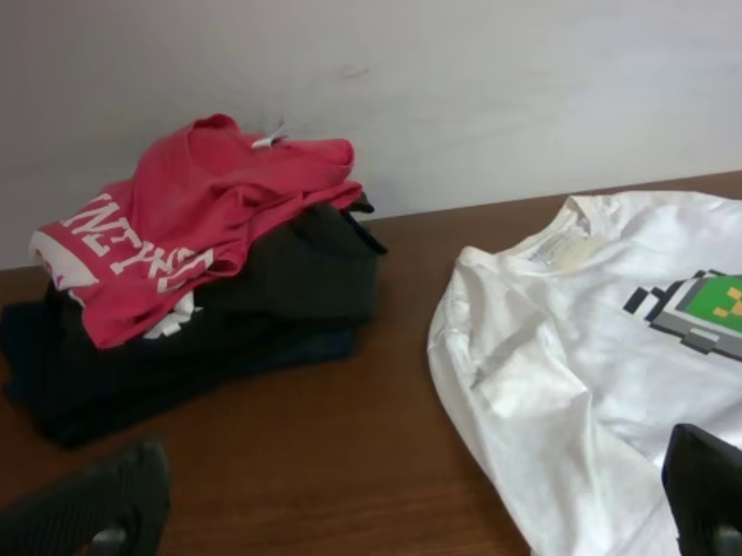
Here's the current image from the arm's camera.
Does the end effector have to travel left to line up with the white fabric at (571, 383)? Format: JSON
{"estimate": false}
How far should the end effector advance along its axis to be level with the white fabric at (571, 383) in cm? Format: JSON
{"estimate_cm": 19.1}
